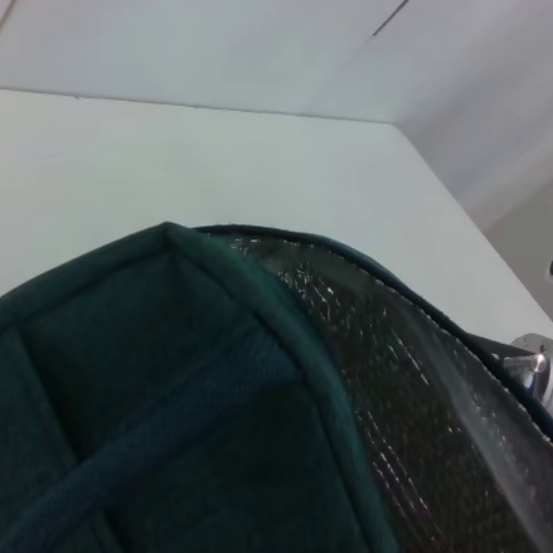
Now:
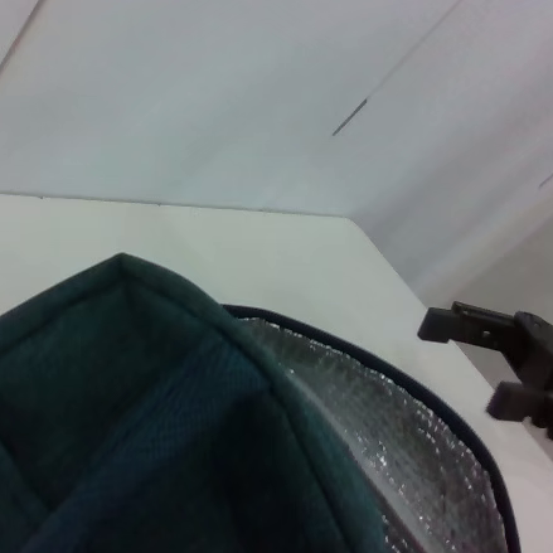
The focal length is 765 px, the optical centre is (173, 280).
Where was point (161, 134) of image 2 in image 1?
[194, 33]
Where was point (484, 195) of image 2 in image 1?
[537, 103]
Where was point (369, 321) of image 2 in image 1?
[404, 226]
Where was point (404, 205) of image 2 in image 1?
[451, 112]
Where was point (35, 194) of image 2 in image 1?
[72, 94]
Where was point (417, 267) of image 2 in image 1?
[466, 179]
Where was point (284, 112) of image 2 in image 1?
[319, 11]
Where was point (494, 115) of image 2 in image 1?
[545, 16]
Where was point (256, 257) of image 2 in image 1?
[291, 161]
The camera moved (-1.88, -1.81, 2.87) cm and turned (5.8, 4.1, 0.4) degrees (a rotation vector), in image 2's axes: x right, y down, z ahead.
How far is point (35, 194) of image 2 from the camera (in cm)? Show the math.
Match in image 1: (72, 94)
Lens distortion: small
Without the rotation = (72, 94) rotated by (-5.8, -4.1, -0.4) degrees = (17, 174)
Shift in y = 174 - 194 = -20 px
Pixels from centre = 174 - 280 = -106 px
Depth = (focal length × move down - pixels from centre × move ahead) / shift = (765 × (-1.81) - (-106) × 2.87) / (-20) = (-1384.65 - (-304.22)) / (-20) = -1080.43 / (-20) = 54.0 cm
